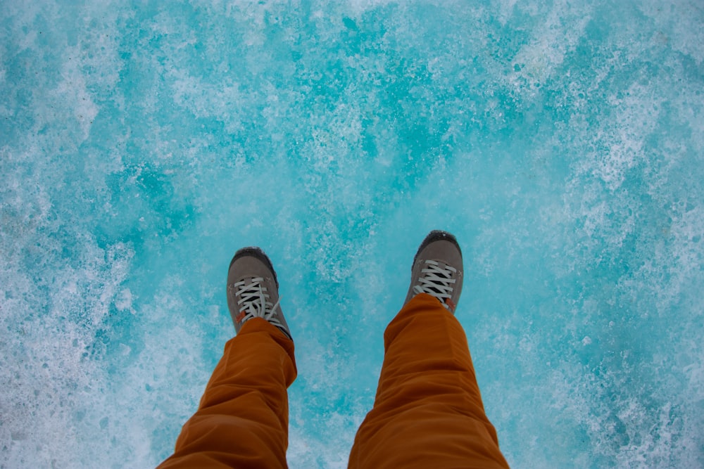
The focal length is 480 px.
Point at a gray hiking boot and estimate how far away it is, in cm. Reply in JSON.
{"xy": [253, 290], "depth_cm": 94.3}
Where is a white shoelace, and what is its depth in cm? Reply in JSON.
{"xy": [256, 302], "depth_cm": 93.6}
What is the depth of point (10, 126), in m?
0.99
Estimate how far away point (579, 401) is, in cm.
97.5
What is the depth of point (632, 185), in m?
0.98
